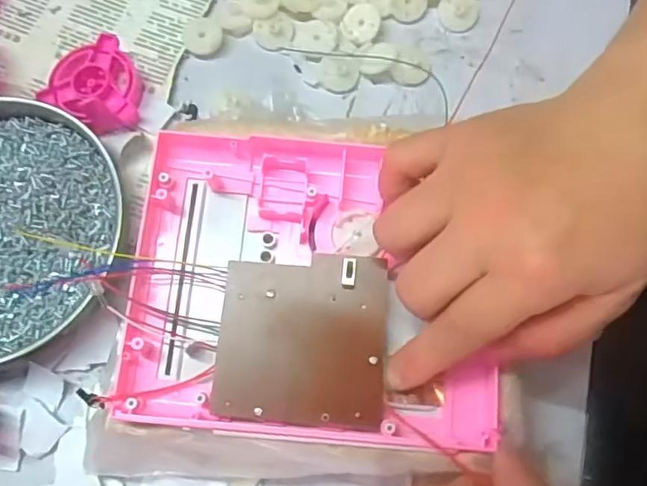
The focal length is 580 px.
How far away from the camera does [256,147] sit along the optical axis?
28.2 centimetres

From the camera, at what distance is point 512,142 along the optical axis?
221mm

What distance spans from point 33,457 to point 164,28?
9.50 inches

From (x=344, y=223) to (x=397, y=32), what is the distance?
137mm

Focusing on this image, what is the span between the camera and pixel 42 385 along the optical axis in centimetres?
28.8

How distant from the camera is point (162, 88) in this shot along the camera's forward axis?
329 mm

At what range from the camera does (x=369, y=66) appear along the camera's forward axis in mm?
328

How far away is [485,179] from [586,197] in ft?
0.116

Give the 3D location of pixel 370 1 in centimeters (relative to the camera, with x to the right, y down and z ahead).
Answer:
(2.8, -14.2, 34.1)

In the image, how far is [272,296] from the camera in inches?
10.21

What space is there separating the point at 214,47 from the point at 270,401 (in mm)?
204

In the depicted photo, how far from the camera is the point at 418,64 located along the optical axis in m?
0.330

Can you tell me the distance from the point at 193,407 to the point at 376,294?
94mm

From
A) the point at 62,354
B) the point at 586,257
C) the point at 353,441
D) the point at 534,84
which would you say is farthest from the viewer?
the point at 534,84

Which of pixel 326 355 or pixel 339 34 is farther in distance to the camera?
pixel 339 34

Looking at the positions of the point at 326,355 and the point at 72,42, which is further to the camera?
the point at 72,42

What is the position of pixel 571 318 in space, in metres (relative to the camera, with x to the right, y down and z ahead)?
(0.093, 0.028, 0.218)

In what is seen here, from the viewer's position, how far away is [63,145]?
302 millimetres

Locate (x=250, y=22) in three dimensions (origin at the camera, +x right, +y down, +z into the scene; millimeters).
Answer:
(-42, -128, 337)

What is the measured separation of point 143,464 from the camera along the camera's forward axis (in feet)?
0.843

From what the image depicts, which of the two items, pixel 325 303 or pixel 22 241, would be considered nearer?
pixel 325 303

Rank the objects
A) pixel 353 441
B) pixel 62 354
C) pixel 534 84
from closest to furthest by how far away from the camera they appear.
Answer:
pixel 353 441
pixel 62 354
pixel 534 84

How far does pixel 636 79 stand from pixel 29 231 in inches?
11.13
